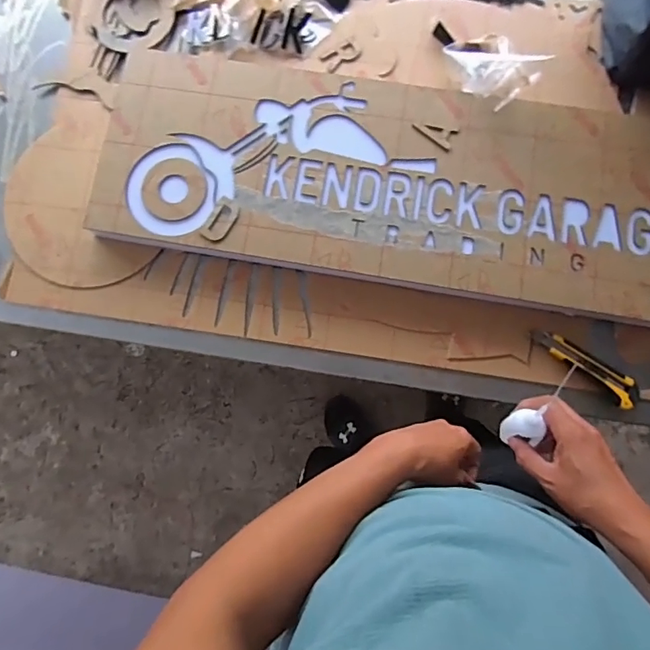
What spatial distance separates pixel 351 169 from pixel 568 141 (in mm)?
320

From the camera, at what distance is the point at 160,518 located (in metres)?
1.44

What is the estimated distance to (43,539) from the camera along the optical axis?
1.43 metres

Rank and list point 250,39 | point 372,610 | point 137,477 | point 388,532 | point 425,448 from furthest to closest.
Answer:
1. point 137,477
2. point 250,39
3. point 425,448
4. point 388,532
5. point 372,610

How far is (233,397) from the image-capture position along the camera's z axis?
1.46 m

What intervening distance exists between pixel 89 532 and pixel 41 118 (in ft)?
3.84

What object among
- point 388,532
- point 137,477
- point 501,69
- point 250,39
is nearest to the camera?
point 388,532

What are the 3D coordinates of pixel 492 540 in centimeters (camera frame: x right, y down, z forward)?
(11.9, 15.2, 35.9)

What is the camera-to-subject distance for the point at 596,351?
727 millimetres

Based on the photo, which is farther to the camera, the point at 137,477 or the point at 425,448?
the point at 137,477

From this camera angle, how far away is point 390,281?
27.58 inches

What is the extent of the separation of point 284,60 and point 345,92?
0.448 ft

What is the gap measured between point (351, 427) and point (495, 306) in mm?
773

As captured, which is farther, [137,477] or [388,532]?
[137,477]

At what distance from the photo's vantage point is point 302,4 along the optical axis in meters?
0.77

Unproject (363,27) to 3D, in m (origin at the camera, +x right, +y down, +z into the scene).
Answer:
(0.064, -0.498, 0.777)

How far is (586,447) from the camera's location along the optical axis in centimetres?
49.9

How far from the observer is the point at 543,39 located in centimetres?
76.9

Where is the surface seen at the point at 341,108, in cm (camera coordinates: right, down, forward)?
(2.4, -33.4, 72.1)

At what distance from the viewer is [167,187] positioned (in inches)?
28.11

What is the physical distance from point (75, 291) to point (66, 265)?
4.3 centimetres

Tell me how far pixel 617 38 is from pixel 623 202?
0.26 m
